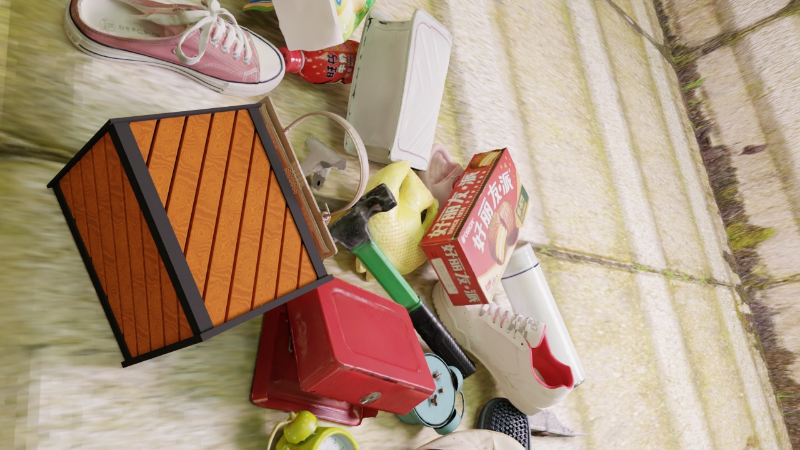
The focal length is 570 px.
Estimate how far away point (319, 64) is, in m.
0.730
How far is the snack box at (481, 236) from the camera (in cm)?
82.3
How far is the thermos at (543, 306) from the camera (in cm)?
89.2
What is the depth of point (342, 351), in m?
0.548
